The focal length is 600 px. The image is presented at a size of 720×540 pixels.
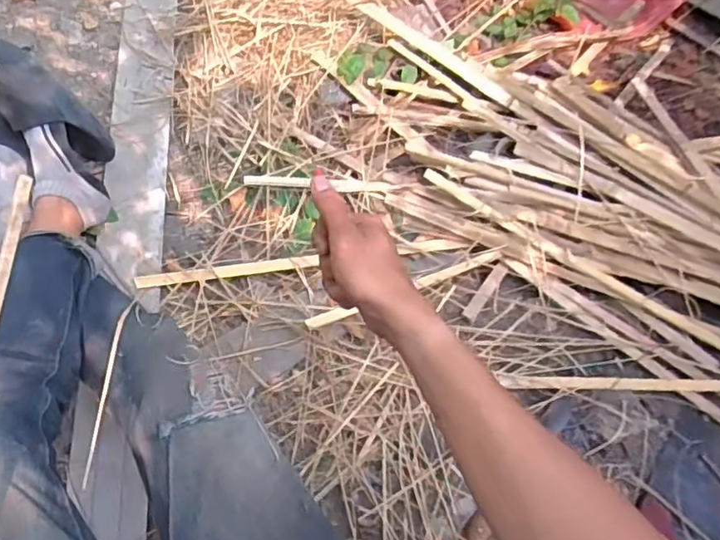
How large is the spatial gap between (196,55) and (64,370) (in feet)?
2.42

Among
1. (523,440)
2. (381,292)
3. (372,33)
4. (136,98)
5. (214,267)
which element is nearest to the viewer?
(523,440)

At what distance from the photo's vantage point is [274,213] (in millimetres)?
1021

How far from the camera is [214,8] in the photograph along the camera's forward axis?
3.779ft

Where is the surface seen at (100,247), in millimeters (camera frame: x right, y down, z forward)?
(-423, -36, 899)

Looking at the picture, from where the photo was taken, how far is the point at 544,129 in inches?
45.38

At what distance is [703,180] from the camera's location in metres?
1.13

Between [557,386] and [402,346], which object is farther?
[557,386]

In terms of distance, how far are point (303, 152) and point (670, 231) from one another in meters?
0.61

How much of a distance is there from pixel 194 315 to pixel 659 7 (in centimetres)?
116.7

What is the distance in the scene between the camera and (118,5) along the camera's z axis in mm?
1128

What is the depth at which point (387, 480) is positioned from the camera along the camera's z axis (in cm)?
84.2

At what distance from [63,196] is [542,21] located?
1.03 m

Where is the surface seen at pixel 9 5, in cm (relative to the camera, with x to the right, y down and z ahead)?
(-67.5, -51.1, 103.8)

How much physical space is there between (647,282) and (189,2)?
3.162ft

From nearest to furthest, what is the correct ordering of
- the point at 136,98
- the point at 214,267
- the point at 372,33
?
the point at 214,267 < the point at 136,98 < the point at 372,33

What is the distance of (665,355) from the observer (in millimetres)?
1008

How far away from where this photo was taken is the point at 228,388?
0.61 metres

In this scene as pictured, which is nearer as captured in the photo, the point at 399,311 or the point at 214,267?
the point at 399,311

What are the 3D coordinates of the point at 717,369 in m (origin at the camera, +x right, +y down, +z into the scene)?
(0.518, 0.150, 1.022)

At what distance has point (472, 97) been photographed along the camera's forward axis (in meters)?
1.15

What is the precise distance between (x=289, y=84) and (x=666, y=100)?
75.2cm

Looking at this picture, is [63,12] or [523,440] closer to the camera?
[523,440]
